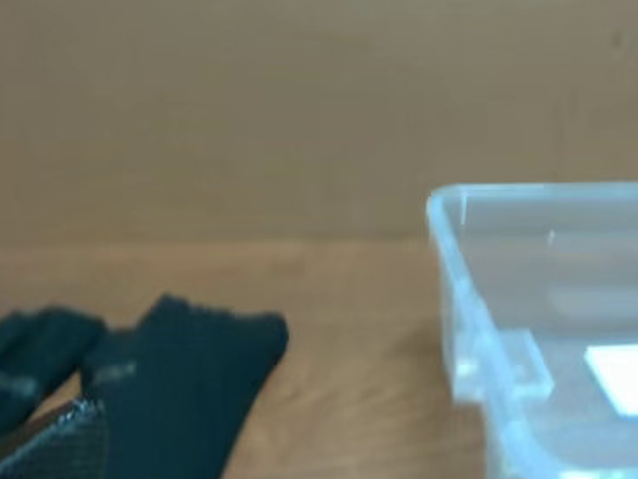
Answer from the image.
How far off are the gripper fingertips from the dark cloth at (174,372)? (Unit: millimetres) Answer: 333 mm
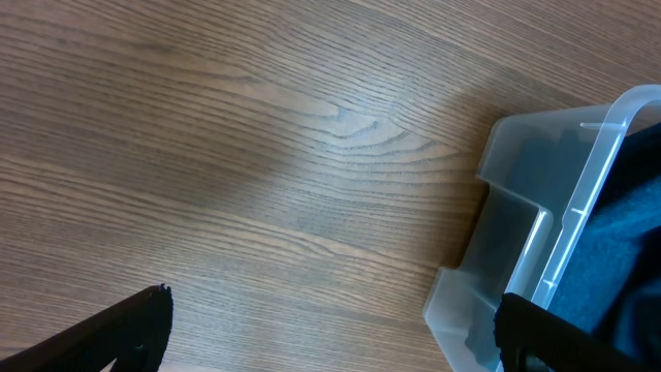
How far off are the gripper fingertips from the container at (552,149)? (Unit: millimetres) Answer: 243 mm
